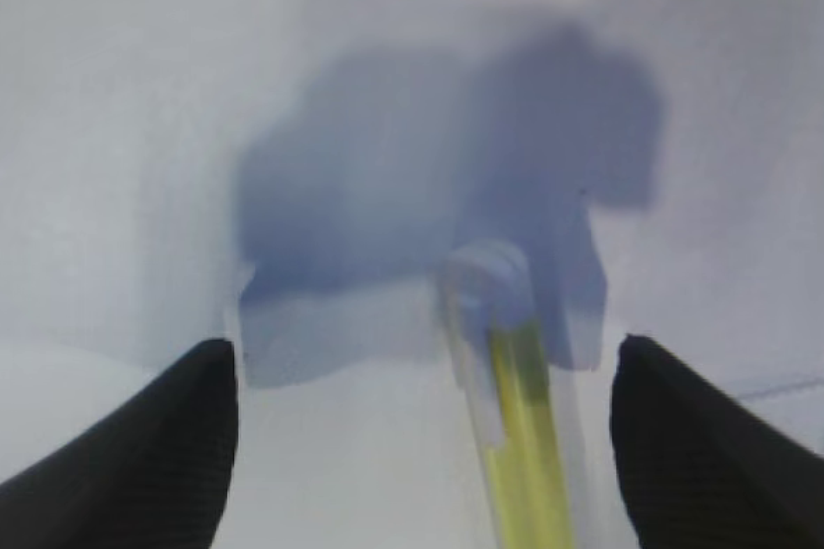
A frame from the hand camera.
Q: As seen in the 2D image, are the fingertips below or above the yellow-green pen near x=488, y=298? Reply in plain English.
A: In the 2D image, the fingertips are below the yellow-green pen near x=488, y=298.
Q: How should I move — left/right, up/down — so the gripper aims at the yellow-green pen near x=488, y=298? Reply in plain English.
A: Needs 1.1 cm right and 1.6 cm up to point at the yellow-green pen.
